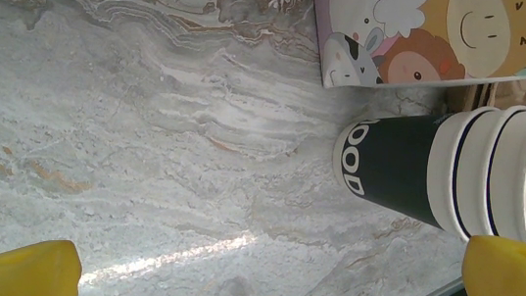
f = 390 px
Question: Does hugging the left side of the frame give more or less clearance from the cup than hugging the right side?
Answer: more

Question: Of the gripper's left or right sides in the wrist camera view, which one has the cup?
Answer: right

